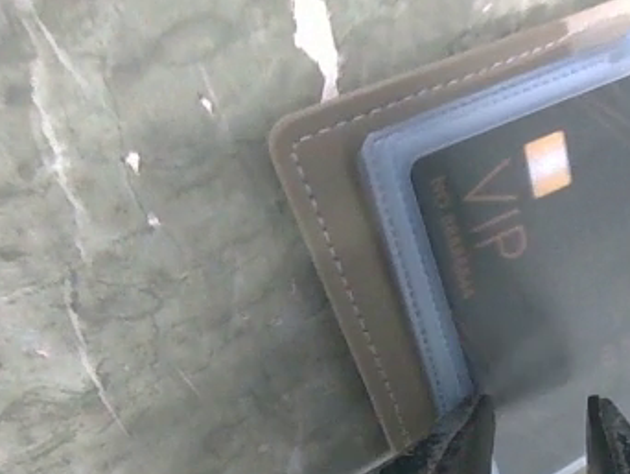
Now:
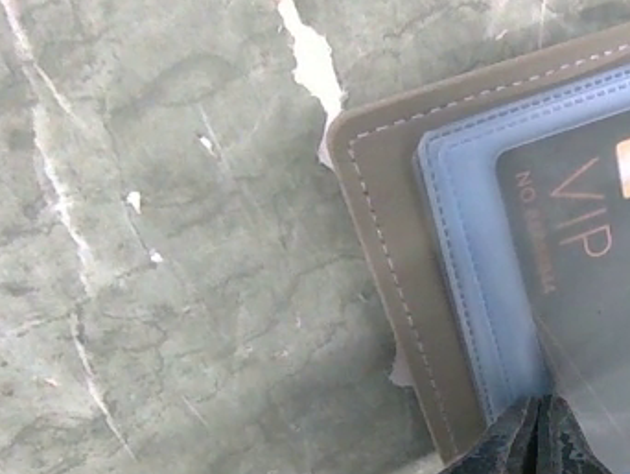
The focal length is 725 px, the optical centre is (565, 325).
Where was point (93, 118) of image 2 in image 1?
[93, 76]
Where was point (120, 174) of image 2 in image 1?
[119, 134]
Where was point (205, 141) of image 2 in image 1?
[206, 102]
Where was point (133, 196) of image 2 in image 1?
[132, 157]
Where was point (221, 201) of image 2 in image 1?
[221, 164]
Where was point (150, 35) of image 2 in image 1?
out of view
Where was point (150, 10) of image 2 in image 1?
out of view
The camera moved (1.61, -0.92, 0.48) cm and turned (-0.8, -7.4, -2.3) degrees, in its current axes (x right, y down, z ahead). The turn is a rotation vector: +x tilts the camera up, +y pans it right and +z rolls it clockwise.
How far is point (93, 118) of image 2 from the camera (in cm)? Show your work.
Match in image 1: (93, 76)
Lens distortion: too large to triangulate
Estimated depth ≈ 10.1 cm
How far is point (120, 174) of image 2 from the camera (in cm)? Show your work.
Match in image 1: (119, 134)
Lens distortion: too large to triangulate
Estimated depth ≈ 10.5 cm
